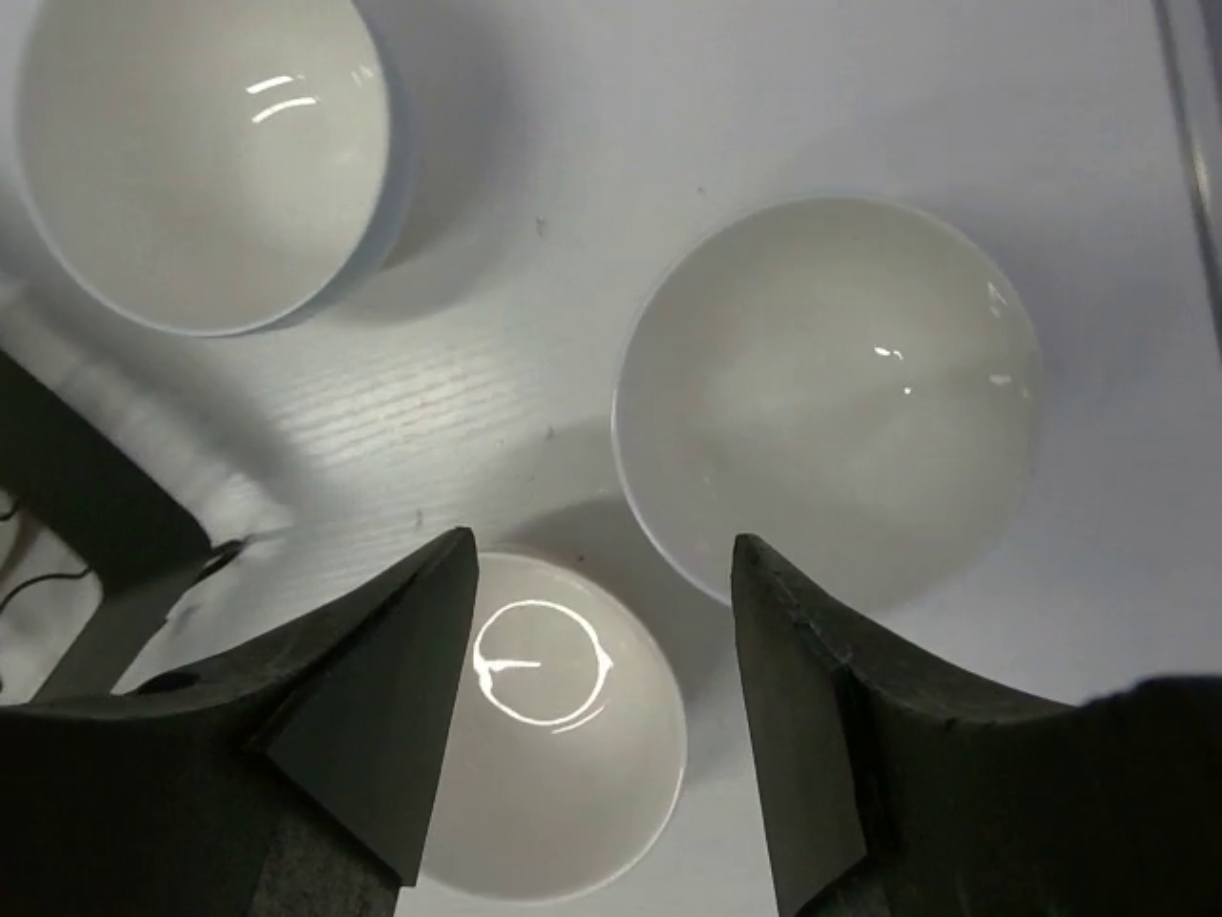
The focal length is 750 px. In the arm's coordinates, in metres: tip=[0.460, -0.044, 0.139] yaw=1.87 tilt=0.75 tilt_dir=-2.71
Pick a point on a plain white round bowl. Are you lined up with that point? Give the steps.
Plain white round bowl: pixel (829, 383)
Where the gripper would land if it went straight down: (643, 483)
Gap right in the picture ≈ 0.059 m
Gap up in the picture ≈ 0.029 m
Picture right, in the arm's axes = (cos(yaw), sin(yaw)) = (cos(1.87), sin(1.87)) = (-0.295, 0.956)
Picture up, in the arm's axes = (-sin(yaw), cos(yaw)) = (-0.956, -0.295)
Move = gap right × picture right + gap up × picture up = 0.059 × (-0.295, 0.956) + 0.029 × (-0.956, -0.295) = (-0.045, 0.048) m
Target = tip + move = (0.460, -0.044) + (-0.045, 0.048) = (0.415, 0.004) m
Length of the move = √((-0.045)² + 0.048²) = 0.066 m
Lined up (within 0.02 m)? 0.066 ≥ 0.02, so no
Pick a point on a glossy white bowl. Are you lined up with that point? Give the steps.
Glossy white bowl: pixel (214, 161)
Where the gripper would land if it went straight down: (643, 483)
Gap right in the picture ≈ -0.157 m
Gap up in the picture ≈ 0.106 m
Picture right, in the arm's axes = (cos(yaw), sin(yaw)) = (cos(1.87), sin(1.87)) = (-0.295, 0.956)
Picture up, in the arm's axes = (-sin(yaw), cos(yaw)) = (-0.956, -0.295)
Move = gap right × picture right + gap up × picture up = -0.157 × (-0.295, 0.956) + 0.106 × (-0.956, -0.295) = (-0.055, -0.181) m
Target = tip + move = (0.460, -0.044) + (-0.055, -0.181) = (0.405, -0.225) m
Length of the move = √((-0.055)² + (-0.181)²) = 0.189 m
Lined up (within 0.02 m)? 0.189 ≥ 0.02, so no
